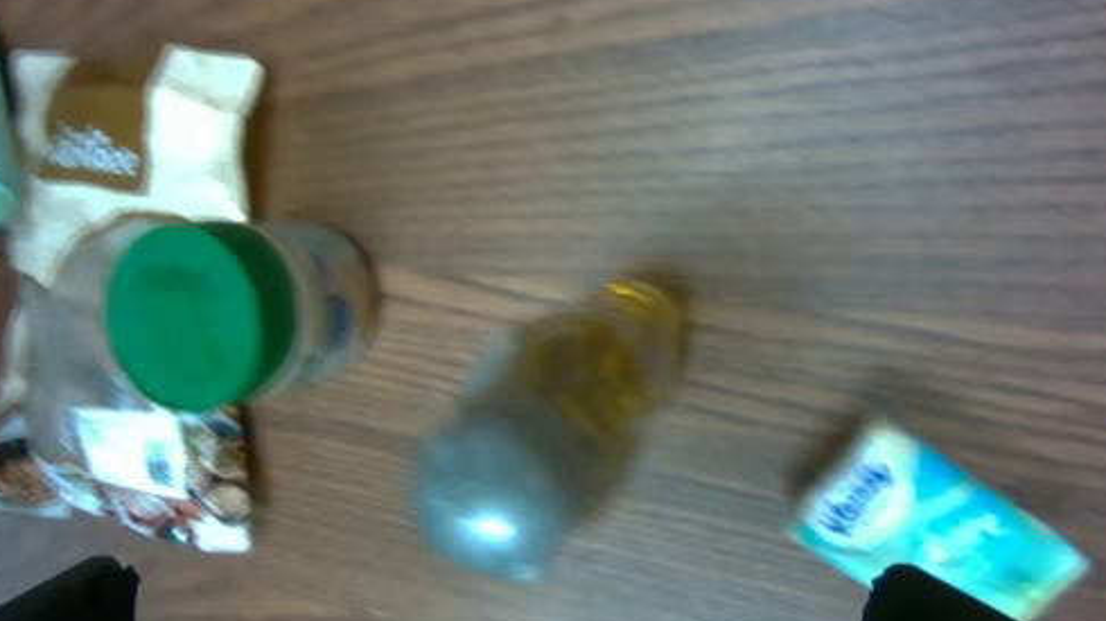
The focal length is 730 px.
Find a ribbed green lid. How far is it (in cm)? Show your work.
Location: (202, 287)
Edge pixels: (107, 317), (296, 317)
Size in the image = 296 − 107 = 189 px
Actual size ≈ 6.8 cm
Distance from the camera = focal length × actual size ÷ size in the image = 730 × 6.8 ÷ 189 = 26.3 cm
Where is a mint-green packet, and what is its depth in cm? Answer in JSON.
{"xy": [894, 509], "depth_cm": 23.9}
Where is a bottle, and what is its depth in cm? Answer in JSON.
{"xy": [522, 461], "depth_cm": 13.2}
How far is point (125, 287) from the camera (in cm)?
25.3
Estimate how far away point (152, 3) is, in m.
0.333
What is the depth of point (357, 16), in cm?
30.3
